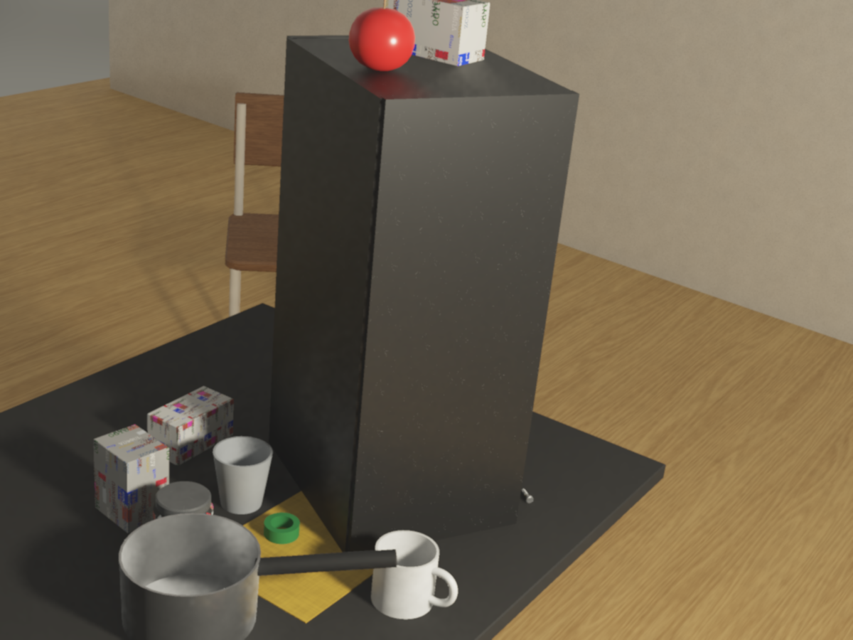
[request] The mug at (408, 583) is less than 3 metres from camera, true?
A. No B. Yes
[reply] B
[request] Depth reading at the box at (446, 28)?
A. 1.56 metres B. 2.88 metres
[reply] A
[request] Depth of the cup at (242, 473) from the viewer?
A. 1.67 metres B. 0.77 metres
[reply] A
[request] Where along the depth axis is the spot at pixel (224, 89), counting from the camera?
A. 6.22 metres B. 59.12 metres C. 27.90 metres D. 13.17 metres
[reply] A
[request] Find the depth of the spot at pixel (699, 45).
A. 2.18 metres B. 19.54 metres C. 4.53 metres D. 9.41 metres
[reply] C
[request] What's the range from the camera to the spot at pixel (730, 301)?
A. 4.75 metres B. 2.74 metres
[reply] A
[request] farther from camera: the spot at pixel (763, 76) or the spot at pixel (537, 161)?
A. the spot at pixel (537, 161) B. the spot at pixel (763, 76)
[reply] B
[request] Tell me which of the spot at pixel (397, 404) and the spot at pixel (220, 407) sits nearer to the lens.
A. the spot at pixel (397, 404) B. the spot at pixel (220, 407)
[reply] A
